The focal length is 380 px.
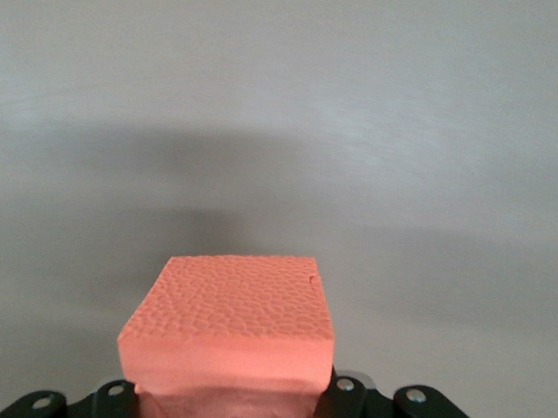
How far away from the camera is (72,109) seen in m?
0.286

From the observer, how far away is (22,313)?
0.315 m

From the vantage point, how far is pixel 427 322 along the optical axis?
0.306 metres

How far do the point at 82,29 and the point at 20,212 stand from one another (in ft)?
0.498

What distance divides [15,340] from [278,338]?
1.049ft

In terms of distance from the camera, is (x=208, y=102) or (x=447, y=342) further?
(x=447, y=342)

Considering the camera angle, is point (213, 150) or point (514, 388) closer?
point (213, 150)

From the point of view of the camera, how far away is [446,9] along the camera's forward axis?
26.9cm

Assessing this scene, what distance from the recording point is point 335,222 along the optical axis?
11.62 inches

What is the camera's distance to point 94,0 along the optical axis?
0.273 metres

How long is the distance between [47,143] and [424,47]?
29.1 centimetres

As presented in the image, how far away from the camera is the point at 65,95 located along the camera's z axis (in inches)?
11.21

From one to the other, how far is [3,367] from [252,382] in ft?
1.081

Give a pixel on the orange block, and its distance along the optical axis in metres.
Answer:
(228, 328), 0.110 metres

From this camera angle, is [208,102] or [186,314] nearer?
[186,314]

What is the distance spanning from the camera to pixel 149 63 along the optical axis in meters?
0.280

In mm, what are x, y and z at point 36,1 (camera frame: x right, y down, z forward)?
(-178, -153, 274)

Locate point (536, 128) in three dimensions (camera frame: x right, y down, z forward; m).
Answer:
(0.186, -0.058, 0.280)
